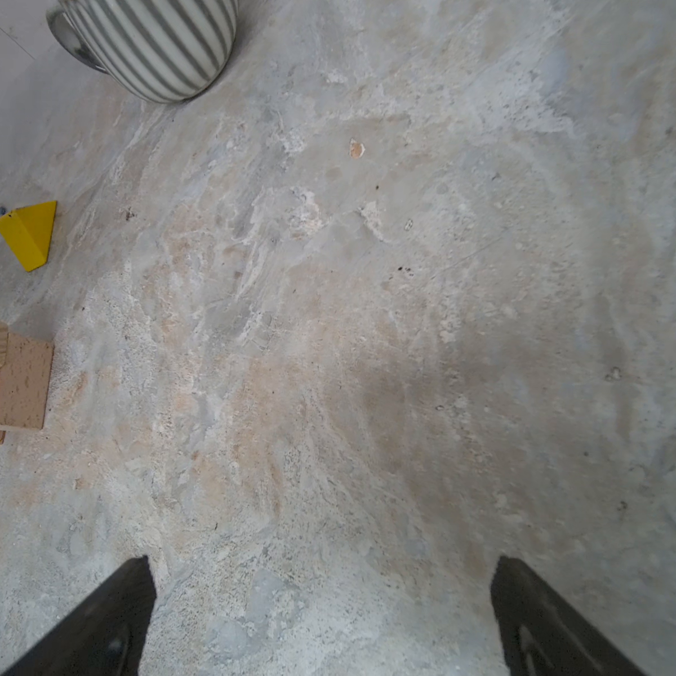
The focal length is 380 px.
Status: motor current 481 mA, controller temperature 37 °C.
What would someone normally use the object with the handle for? It is normally used for holding drinks such as tea or coffee.
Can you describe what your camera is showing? I see a mottled grey and tan stone-like surface, mostly empty in the middle. A striped mug sits near the top left, with a yellow angular object and a light brown block along the left edge. The dark tips of my gripper show at the bottom.
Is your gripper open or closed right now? My gripper is open, with its two dark fingers well apart.
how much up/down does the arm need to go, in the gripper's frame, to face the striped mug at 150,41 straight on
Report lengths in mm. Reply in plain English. 145 millimeters up in the wrist view.
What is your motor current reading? My motor current is 481 mA.
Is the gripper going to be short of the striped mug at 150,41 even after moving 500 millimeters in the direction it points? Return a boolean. false
